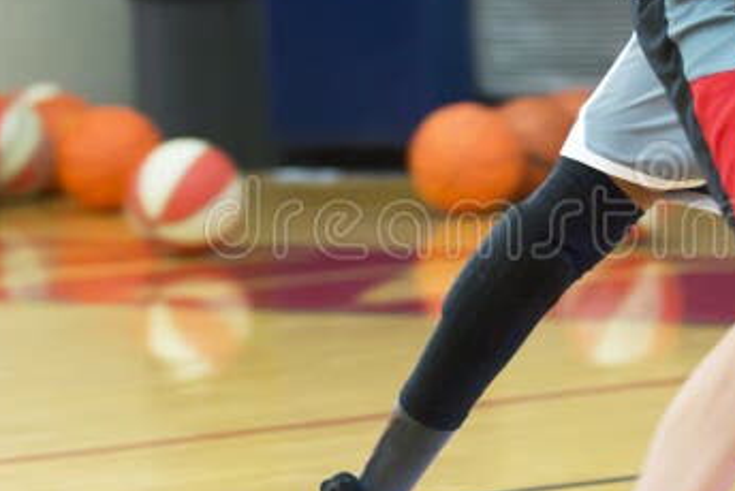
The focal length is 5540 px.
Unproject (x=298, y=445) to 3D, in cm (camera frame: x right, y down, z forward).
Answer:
(-11, 31, 851)

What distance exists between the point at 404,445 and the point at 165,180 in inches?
334

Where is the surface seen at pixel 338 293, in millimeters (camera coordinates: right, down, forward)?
(-66, 110, 12649)

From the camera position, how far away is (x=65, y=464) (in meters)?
8.43

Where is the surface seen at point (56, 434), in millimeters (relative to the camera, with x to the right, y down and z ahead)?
(-505, 307, 9021)

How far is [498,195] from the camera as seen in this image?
15.4 m

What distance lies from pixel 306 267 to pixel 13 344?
2.50 m

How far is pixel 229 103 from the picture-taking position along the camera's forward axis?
20035 millimetres

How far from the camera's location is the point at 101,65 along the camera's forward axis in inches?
868

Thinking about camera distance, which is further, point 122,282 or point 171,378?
point 122,282

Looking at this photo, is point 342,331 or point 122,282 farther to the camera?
point 122,282

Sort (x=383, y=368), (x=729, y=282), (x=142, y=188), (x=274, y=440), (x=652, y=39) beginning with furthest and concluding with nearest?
(x=142, y=188)
(x=729, y=282)
(x=383, y=368)
(x=274, y=440)
(x=652, y=39)

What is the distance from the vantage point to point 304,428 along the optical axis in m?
8.85

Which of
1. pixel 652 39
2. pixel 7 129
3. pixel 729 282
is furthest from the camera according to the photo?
pixel 7 129

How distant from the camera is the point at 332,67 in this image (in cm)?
1899

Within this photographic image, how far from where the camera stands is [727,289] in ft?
39.2

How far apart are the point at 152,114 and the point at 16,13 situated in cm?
174

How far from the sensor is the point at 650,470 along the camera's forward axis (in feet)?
16.3

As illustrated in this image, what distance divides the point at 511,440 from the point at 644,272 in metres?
4.44

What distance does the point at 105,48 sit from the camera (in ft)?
72.4

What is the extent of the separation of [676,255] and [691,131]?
842cm

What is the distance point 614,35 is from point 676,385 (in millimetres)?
8791

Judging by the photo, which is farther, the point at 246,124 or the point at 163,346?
the point at 246,124
